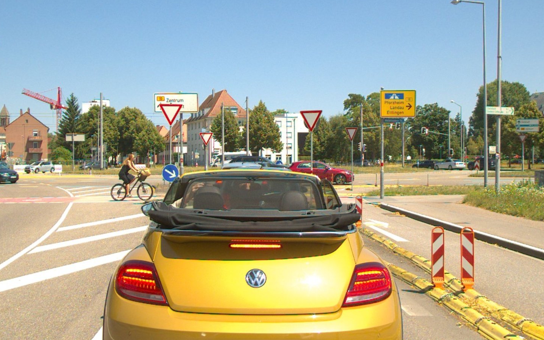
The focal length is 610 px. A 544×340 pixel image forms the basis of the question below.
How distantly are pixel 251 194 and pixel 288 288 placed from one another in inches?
58.6

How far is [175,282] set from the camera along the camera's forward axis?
330cm

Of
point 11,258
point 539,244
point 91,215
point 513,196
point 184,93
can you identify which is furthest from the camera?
point 184,93

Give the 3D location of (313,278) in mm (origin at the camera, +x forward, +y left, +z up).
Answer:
(3273, -221, -553)

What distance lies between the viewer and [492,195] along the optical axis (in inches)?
781

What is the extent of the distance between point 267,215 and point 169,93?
2214 cm

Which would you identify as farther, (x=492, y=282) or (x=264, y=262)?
(x=492, y=282)

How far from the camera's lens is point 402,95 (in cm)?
2585

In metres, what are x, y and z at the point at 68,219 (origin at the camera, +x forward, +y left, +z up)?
(16.69, 5.60, -1.30)

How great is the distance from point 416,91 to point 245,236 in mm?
23544

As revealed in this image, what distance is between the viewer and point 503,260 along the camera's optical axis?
1004cm

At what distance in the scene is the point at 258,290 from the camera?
3221 millimetres

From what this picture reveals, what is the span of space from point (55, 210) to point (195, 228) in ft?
59.6

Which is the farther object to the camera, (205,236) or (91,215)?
(91,215)

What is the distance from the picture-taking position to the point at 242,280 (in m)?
3.30

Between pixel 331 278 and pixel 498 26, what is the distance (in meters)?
19.8

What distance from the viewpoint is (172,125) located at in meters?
21.3

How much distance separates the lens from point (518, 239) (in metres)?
11.7

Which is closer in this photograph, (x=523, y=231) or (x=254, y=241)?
(x=254, y=241)

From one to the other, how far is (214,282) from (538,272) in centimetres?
703

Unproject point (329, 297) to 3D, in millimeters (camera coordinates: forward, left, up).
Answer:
(3248, -306, -643)

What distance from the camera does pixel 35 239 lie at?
12.4 m

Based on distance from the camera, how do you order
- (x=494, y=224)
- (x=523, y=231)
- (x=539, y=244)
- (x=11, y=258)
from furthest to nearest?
(x=494, y=224) > (x=523, y=231) > (x=539, y=244) > (x=11, y=258)
